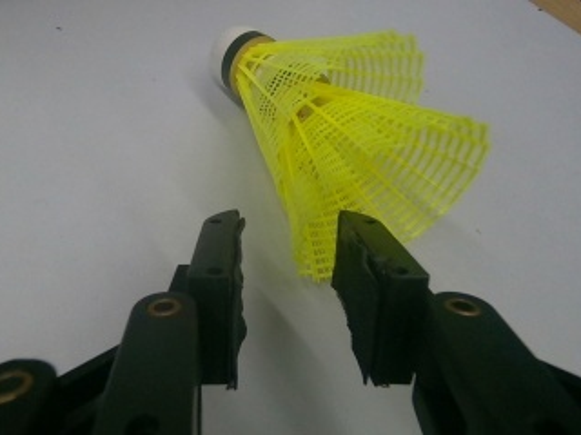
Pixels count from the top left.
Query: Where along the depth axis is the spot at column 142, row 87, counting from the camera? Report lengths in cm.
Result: 16.3cm
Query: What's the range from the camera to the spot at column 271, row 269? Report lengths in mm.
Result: 136mm
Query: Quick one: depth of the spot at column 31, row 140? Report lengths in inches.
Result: 5.4in
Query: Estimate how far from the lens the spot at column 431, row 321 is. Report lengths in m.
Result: 0.070m
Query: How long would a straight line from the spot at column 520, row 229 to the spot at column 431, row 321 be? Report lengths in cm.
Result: 12.4cm
